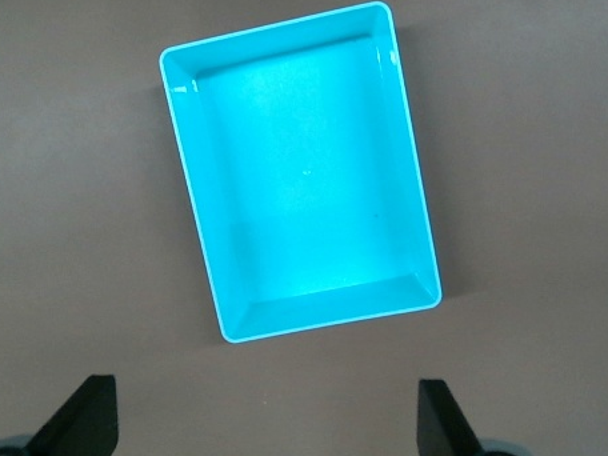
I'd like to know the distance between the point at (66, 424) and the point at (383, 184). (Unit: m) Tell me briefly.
Looks like 0.525 metres.
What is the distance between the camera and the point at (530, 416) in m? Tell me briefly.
Roughly 0.661 metres from the viewpoint.
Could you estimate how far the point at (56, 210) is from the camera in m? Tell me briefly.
The camera is 0.650 metres from the point at (56, 210).
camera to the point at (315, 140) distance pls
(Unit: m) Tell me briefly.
Roughly 0.613 metres.
